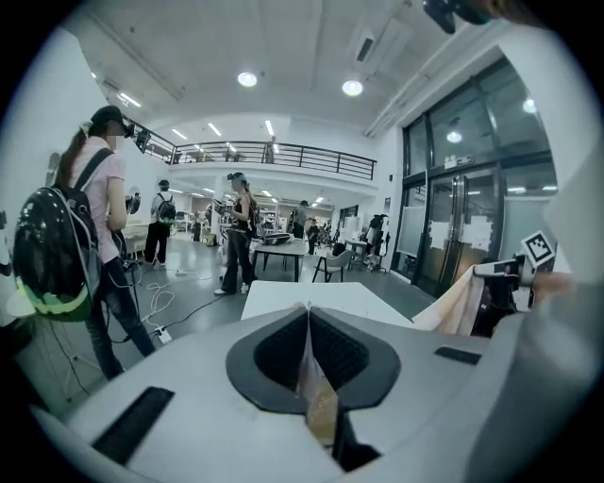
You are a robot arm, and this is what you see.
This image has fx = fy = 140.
### Give me the depth of the spot at (364,174). (Unit: m) Tell me briefly.
Maybe 4.38 m.

### At what distance from the camera does the spot at (403,191) appear? (Unit: m) Tell me briefly.
About 3.33 m.

### If you stretched a string from the spot at (304,275) straight to the spot at (364,174), how long would it be? (Unit: m) Tell me briefly.
It comes to 3.91 m.

### Please report how much more distance separates the camera from the spot at (304,275) than from the spot at (246,249). (Unit: m) Tell me briefly.
The spot at (304,275) is 1.09 m farther back.

### distance from camera to the spot at (325,134)? (Unit: m) Tell me briefly.
It's 4.08 m away.

### Find the distance between the spot at (408,179) and the camera. (Unit: m) Tell me briefly.
3.07 m, roughly.

### What depth does the camera see the spot at (176,279) at? (Unit: m) Tell me briefly.
Looks like 1.73 m.

### Q: distance between the spot at (246,249) and the spot at (408,179)? (Unit: m) Tell me briefly.
Best guess: 4.07 m.

